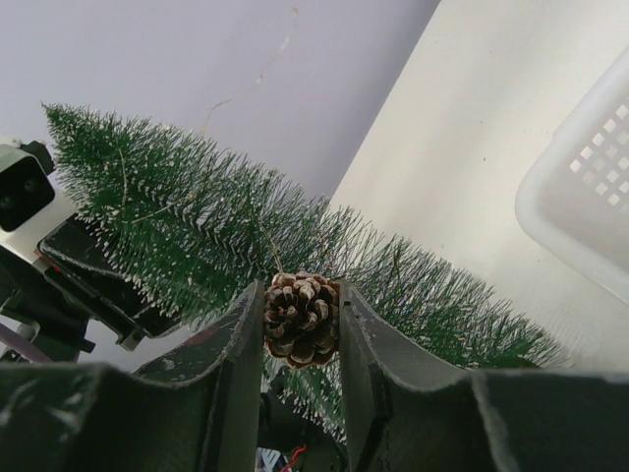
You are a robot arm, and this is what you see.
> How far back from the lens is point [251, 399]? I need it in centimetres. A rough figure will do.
~8 centimetres.
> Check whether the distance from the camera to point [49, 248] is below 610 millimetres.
Yes.
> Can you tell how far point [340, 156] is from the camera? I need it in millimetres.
~760 millimetres.
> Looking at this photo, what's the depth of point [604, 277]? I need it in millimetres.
~199 millimetres.
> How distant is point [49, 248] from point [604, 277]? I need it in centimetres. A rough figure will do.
~33 centimetres.
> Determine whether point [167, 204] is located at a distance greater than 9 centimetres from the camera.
Yes.
